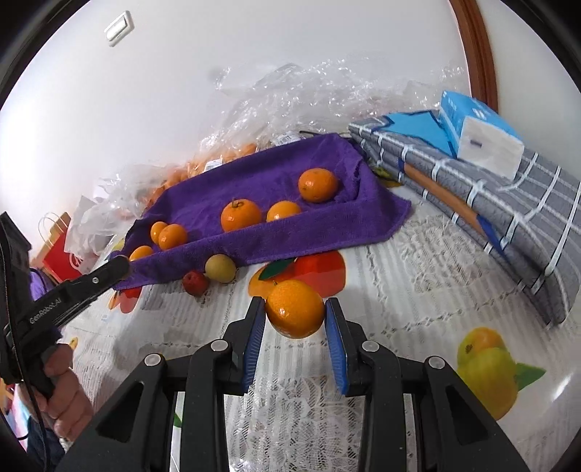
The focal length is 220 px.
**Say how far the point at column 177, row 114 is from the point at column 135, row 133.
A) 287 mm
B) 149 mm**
B

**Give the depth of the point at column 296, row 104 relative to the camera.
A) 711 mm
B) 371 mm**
B

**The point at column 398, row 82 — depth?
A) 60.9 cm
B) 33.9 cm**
B

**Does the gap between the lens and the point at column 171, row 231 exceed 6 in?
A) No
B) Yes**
B

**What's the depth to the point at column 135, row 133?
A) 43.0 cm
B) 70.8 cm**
A

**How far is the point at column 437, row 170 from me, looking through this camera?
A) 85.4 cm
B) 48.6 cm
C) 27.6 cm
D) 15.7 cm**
D

